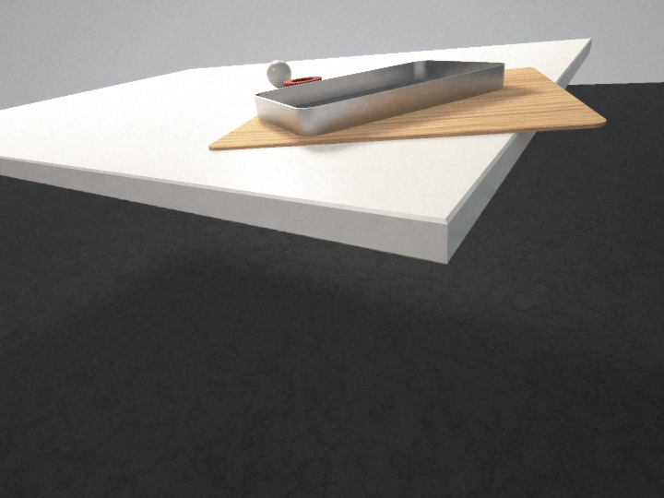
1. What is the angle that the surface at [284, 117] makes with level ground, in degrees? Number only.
90
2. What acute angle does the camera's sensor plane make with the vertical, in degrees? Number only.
29
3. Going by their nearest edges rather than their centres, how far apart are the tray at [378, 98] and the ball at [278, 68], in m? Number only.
0.184
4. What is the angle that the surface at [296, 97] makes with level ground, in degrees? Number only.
90
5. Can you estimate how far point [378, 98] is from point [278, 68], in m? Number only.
0.343
